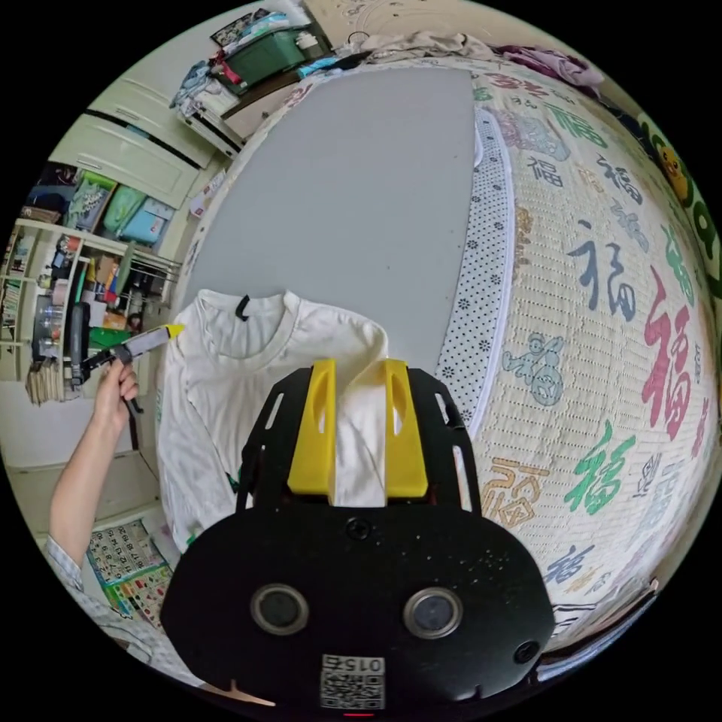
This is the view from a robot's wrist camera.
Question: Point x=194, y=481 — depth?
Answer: 0.293 metres.

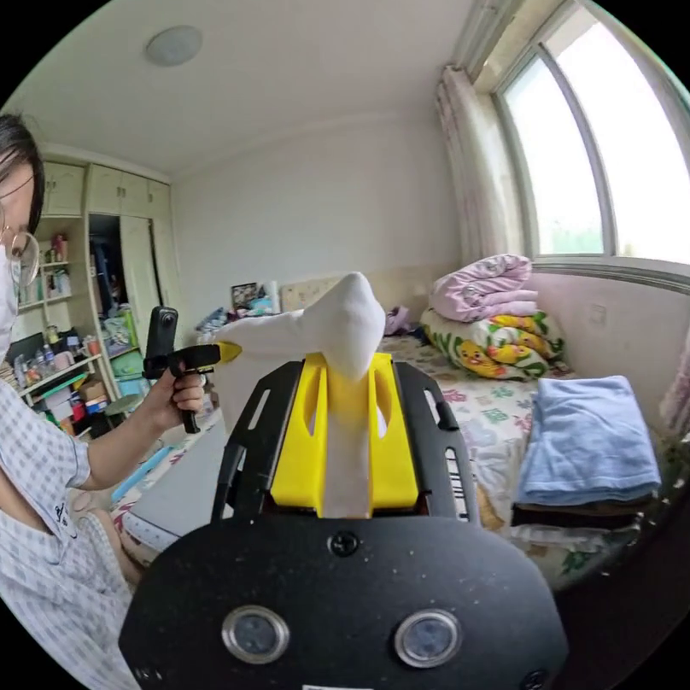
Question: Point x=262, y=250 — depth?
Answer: 2.471 metres.

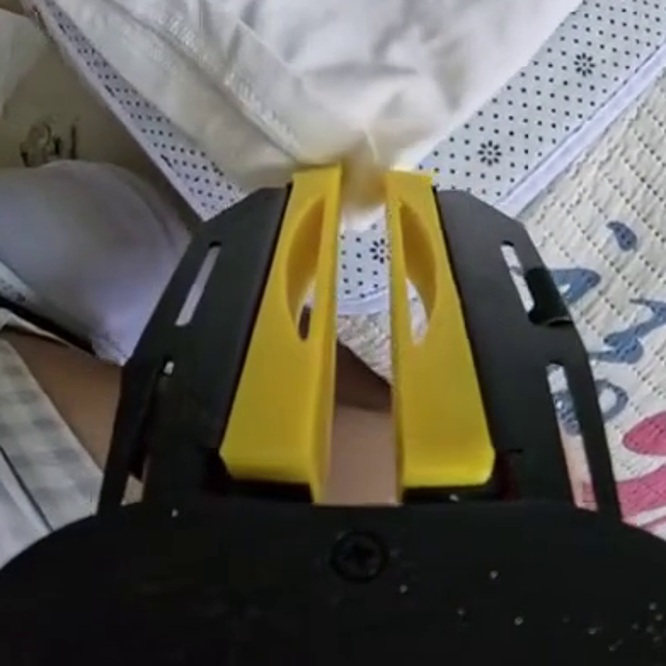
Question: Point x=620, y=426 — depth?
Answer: 0.226 metres.

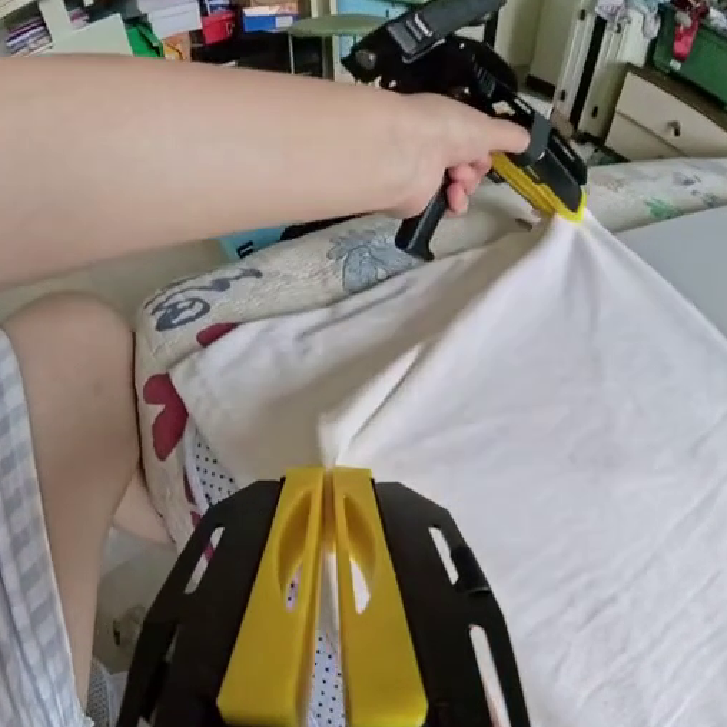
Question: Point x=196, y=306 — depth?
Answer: 0.304 metres.

